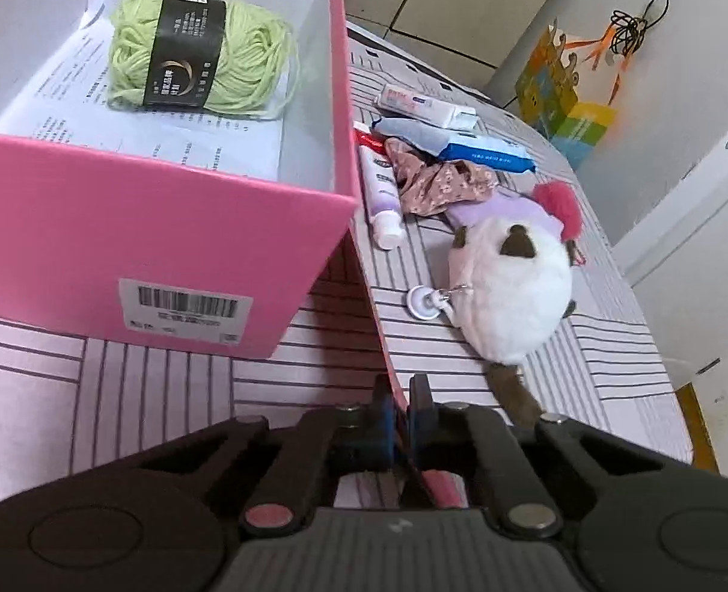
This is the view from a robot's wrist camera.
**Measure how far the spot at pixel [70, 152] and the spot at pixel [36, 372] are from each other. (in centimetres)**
Estimated: 11.5 cm.

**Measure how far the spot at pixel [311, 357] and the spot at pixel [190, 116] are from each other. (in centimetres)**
Estimated: 18.3 cm.

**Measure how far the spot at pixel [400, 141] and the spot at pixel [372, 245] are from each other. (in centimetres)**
Estimated: 9.5 cm.

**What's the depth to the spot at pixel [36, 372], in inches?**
Approximately 6.1 in.

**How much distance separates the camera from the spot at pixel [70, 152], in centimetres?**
It's 9.2 cm away.

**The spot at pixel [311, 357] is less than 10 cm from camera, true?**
no

